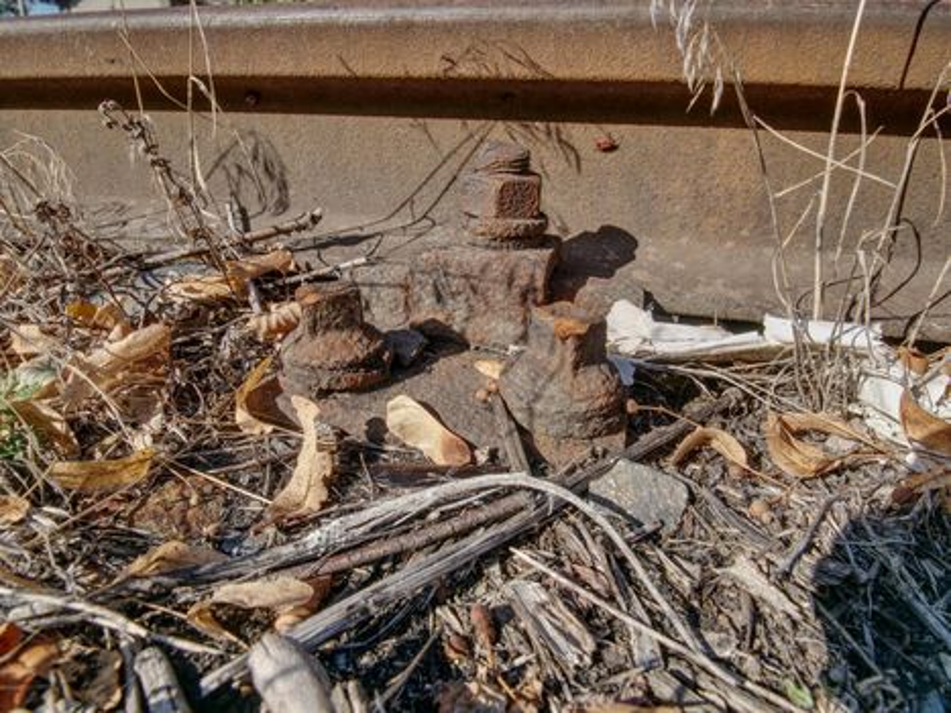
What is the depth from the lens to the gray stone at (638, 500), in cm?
27.2
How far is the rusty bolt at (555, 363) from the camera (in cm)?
28.5
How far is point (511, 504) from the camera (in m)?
0.243
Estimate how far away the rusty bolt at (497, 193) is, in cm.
34.3
